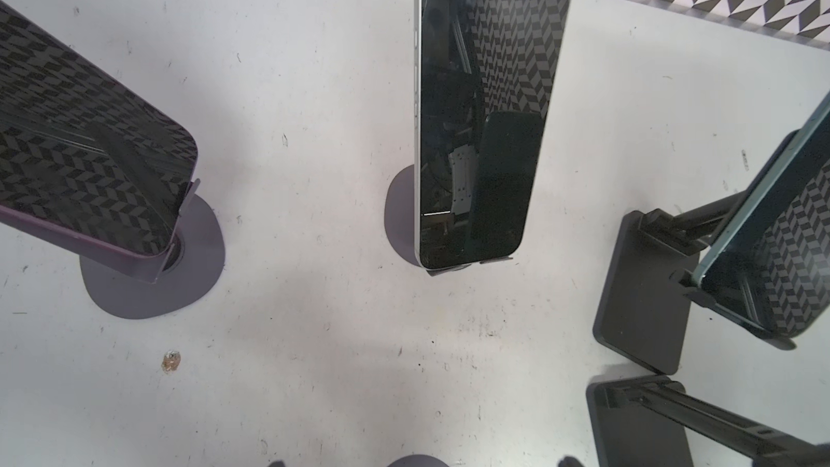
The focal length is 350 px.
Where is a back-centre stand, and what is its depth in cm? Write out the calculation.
Location: (399, 215)
Edge pixels: (397, 172), (402, 258)
Span in pixels = sqrt((402 - 397)^2 + (258 - 172)^2) = 86 px
Physical span: about 6.7 cm
Depth = focal length * physical span / span in pixels = 350 * 6.7 / 86 = 27.3 cm
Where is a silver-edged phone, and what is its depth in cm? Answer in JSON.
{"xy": [483, 119], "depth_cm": 18.1}
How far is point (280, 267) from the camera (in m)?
0.247
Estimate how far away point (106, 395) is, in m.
0.211
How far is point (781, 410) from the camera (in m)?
0.289
